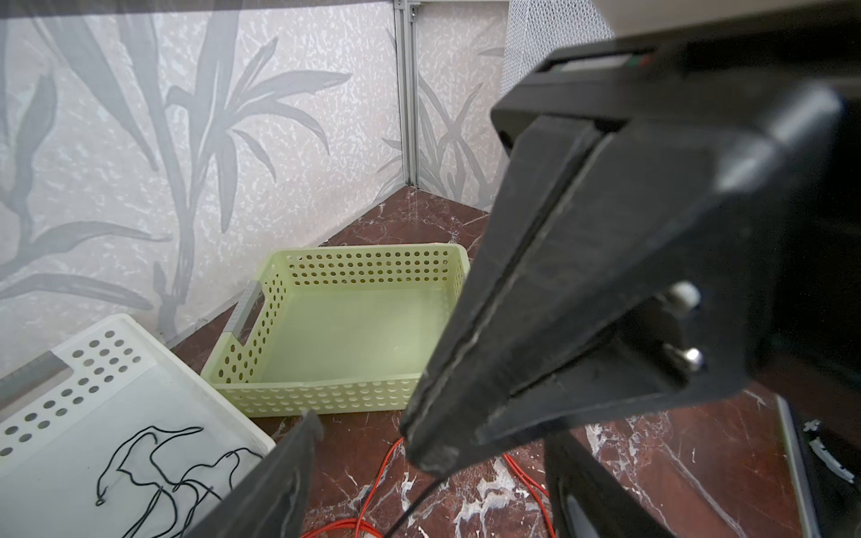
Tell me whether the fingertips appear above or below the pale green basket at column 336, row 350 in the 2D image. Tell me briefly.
The fingertips appear below the pale green basket at column 336, row 350 in the 2D image.

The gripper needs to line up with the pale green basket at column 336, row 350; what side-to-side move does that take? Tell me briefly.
0.124 m to the left.

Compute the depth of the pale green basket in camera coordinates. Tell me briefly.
Around 0.418 m.

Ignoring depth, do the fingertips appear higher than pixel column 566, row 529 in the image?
Yes.

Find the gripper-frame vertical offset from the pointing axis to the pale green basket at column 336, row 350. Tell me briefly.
Move the gripper 0.195 m down.

